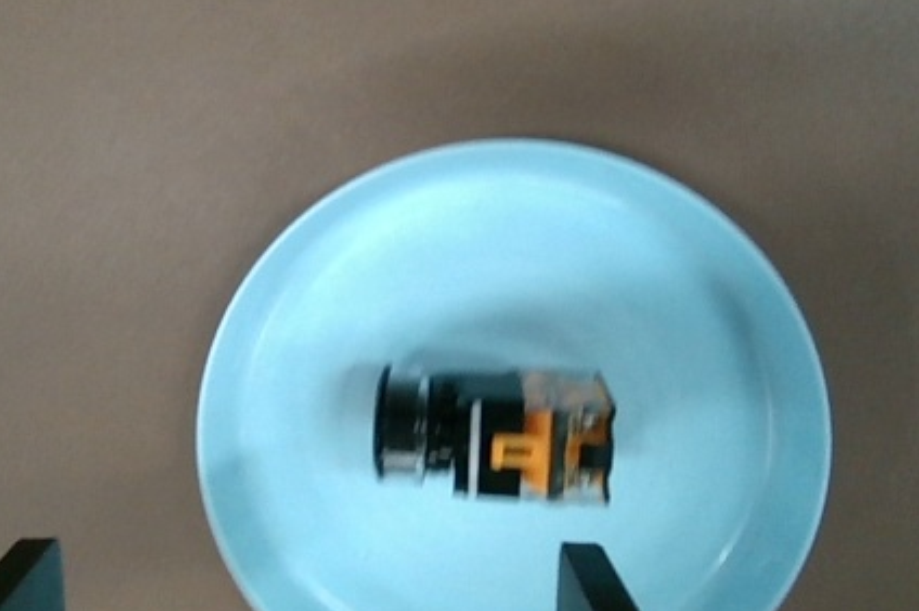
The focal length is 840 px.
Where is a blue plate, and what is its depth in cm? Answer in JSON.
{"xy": [488, 254], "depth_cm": 25.2}
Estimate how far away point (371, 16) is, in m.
0.250
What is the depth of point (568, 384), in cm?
24.4
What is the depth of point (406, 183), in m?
0.244
